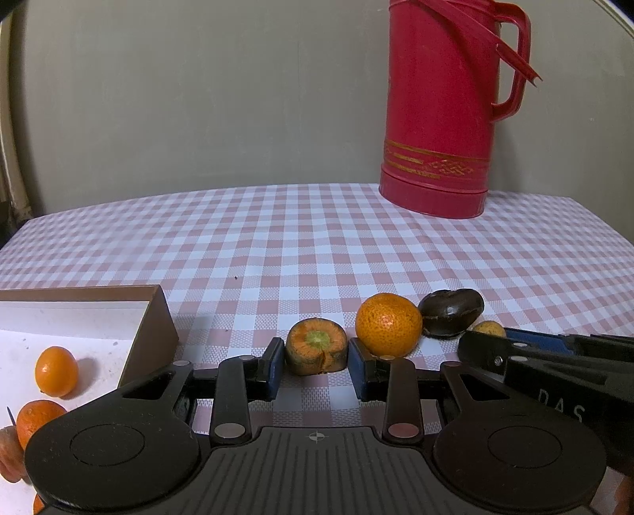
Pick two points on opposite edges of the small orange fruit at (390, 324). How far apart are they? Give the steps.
True size ≈ 3.7 cm
Edge pixels: (355, 322), (422, 326)
Apparent size = √((422 − 355)² + (326 − 322)²) = 67 px
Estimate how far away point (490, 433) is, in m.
0.053
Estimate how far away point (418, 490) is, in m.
0.042
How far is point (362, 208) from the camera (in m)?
0.343
